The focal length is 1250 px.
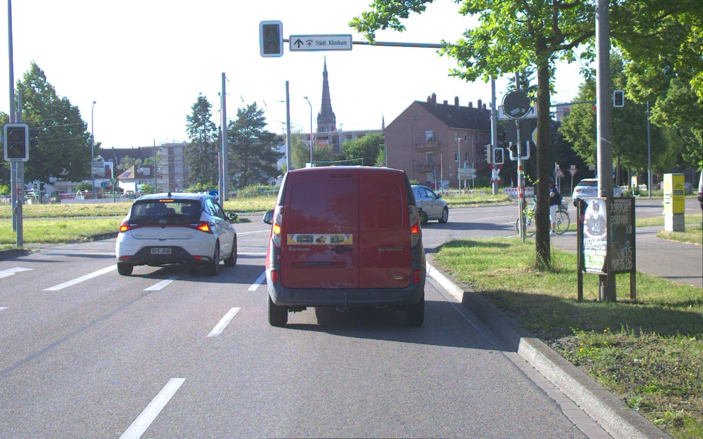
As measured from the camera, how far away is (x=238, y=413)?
863cm

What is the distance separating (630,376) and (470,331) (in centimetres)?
445

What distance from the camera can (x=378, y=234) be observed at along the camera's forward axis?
1307cm

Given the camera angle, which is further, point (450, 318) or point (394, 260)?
point (450, 318)

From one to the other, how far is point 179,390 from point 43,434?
180cm

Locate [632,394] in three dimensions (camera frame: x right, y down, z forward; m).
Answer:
(1.94, 1.22, 8.57)

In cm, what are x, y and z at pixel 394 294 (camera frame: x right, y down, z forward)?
(48, 83, 1312)

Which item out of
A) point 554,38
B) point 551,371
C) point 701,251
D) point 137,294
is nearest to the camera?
point 551,371

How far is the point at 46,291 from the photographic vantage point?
60.0 feet

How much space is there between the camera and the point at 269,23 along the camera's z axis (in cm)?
3433

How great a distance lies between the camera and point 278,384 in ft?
32.4

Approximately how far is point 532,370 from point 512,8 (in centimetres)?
860

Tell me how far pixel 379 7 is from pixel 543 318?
9.07m

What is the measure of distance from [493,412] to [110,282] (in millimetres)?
12476

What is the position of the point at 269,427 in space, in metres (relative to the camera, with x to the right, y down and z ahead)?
(-0.52, 1.38, 8.18)

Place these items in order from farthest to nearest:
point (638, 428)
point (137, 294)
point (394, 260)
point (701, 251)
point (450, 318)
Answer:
point (701, 251)
point (137, 294)
point (450, 318)
point (394, 260)
point (638, 428)

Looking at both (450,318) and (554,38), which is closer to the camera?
(450,318)

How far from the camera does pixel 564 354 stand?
10709mm

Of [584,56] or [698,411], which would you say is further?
[584,56]

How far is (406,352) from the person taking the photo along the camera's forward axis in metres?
11.8

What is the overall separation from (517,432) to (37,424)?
310 centimetres

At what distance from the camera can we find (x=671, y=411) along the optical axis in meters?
7.89

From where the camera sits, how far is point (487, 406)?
8966 millimetres
